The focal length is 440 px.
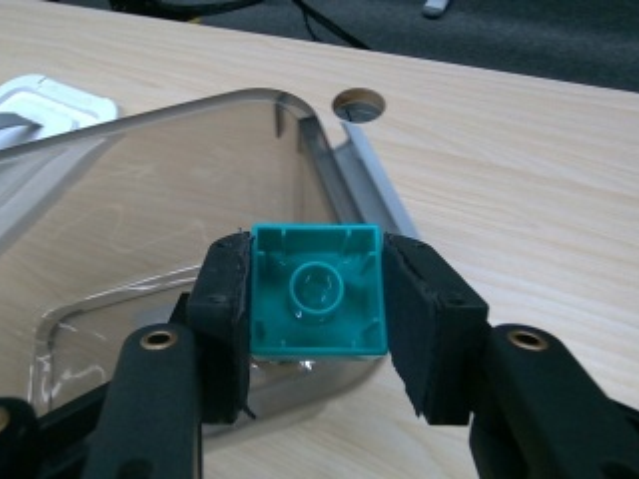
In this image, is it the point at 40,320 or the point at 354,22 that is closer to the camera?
the point at 40,320

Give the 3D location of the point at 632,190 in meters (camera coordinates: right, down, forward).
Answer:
(0.234, -0.037, 0.349)

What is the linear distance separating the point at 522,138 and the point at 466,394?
1.162ft

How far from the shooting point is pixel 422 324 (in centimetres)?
7.9

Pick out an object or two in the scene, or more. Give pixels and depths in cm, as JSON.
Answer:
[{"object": "teal block", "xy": [316, 290], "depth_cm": 10.3}]

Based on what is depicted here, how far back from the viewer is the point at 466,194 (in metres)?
0.351

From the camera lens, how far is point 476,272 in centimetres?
31.3

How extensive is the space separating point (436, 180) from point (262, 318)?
0.947ft

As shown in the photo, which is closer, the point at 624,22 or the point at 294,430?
the point at 294,430

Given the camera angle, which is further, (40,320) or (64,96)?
(64,96)

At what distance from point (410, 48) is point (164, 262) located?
1.432m

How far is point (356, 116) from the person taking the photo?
410 mm

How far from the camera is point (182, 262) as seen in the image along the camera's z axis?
0.319m

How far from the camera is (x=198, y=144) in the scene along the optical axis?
24.0 centimetres

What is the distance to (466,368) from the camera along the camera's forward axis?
7.7 centimetres

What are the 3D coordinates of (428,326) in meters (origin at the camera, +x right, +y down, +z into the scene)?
(0.019, 0.015, 0.077)

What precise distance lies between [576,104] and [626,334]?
0.215m

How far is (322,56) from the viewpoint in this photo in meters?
0.457
